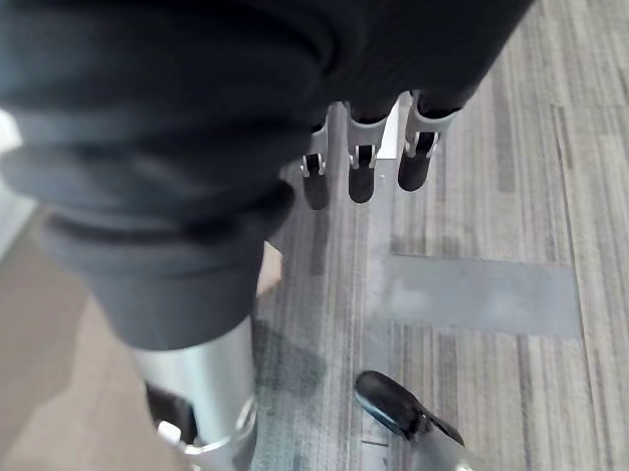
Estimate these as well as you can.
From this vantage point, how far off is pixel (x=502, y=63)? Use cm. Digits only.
82.4

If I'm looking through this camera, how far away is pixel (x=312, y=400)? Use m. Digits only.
0.582

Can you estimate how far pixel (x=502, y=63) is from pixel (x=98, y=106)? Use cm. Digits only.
99.5

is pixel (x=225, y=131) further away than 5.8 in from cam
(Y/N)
N.

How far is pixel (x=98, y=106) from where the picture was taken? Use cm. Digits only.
6.0

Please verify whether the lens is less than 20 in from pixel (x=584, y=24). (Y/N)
N.

